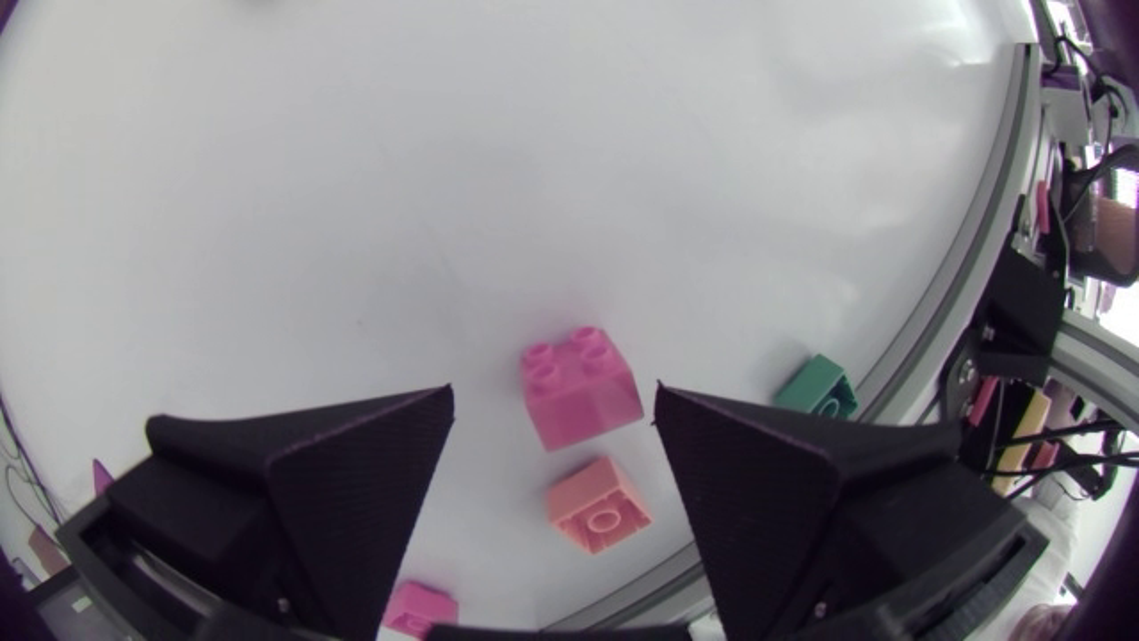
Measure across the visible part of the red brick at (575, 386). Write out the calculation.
True size ≈ 3.1 cm
Opposite edges: (526, 405), (629, 366)
Size in the image = √((629 - 526)² + (405 - 366)²) = 110 px
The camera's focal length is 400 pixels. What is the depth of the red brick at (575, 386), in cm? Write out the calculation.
Distance = focal length × true size / size in the image = 400 × 3.1 / 110 = 11.3 cm
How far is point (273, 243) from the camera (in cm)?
11.6
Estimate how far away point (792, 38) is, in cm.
11.7
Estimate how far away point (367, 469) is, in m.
0.06
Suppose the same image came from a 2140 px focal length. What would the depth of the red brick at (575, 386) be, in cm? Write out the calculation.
Distance = focal length × true size / size in the image = 2140 × 3.1 / 110 = 60.3 cm
